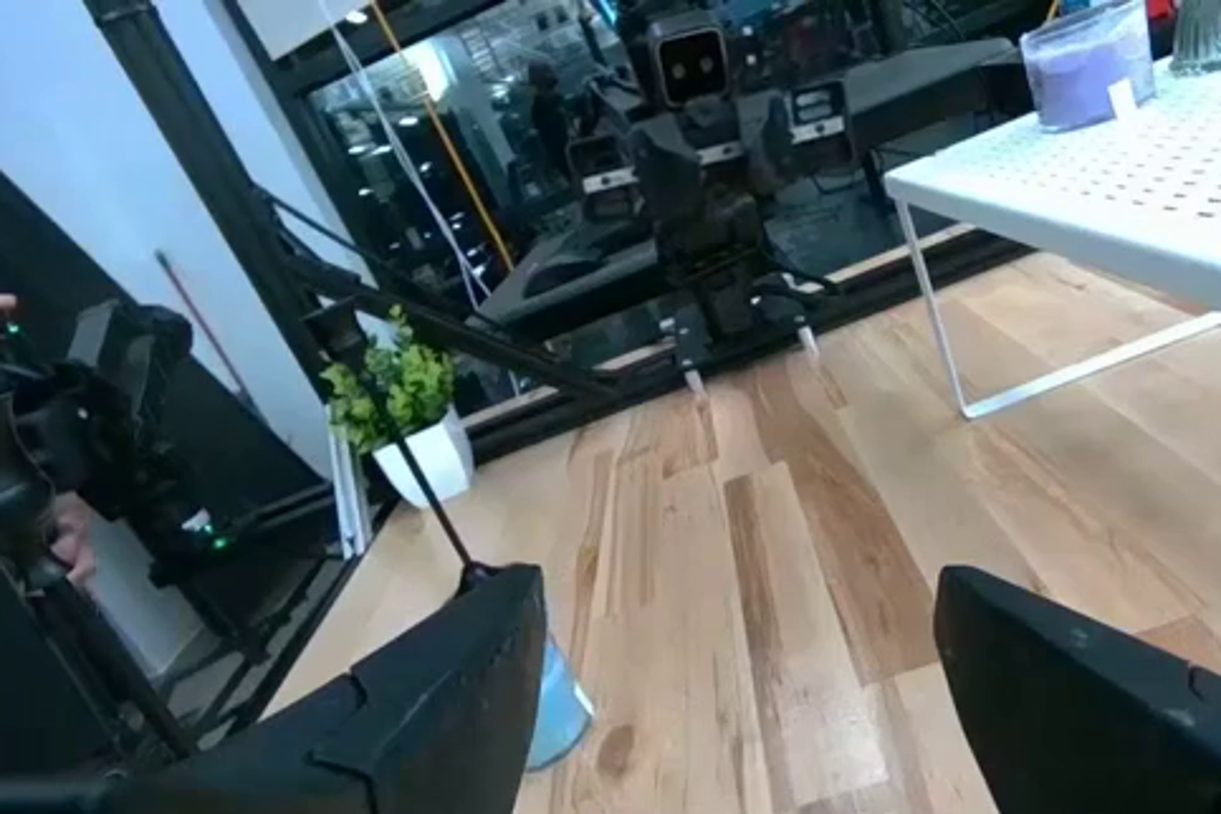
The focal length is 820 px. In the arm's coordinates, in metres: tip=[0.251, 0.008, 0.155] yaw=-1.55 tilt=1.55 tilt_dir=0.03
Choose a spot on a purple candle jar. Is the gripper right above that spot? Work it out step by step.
Purple candle jar: pixel (1085, 54)
Going straight down, the gripper lands: below the image
Gap right in the image ≈ 0.188 m
Gap up in the image ≈ 0.302 m
Image right, in the arm's axes = (cos(yaw), sin(yaw)) = (cos(-1.55), sin(-1.55)) = (0.021, -1.000)
Image up, in the arm's axes = (-sin(yaw), cos(yaw)) = (1.000, 0.021)
Move = gap right · image right + gap up · image up = 0.188 · (0.021, -1.000) + 0.302 · (1.000, 0.021) = (0.306, -0.182) m
Goal = tip + move = (0.251, 0.008) + (0.306, -0.182) = (0.557, -0.174) m
Distance to move = √(0.306² + (-0.182)²) = 0.356 m
Lined up (within 0.02 m)? 0.356 ≥ 0.02, so no
